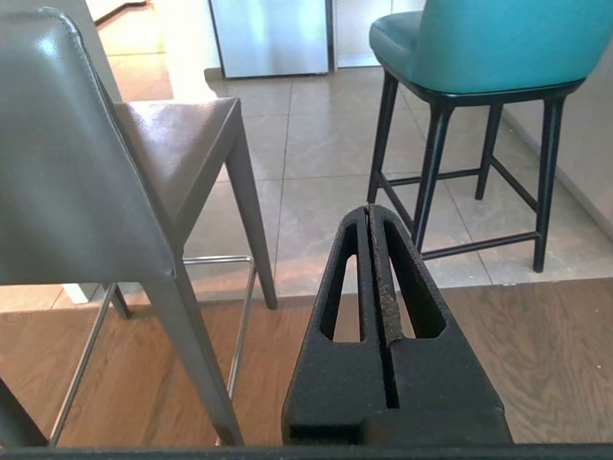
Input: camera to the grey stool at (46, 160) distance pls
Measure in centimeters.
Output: 36.3cm
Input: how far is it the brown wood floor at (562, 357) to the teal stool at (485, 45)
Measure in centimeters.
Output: 71.9cm
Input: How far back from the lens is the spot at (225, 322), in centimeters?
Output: 108.5cm
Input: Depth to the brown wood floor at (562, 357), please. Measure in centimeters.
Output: 91.4cm
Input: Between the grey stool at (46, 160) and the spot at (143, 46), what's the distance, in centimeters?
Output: 324.2cm
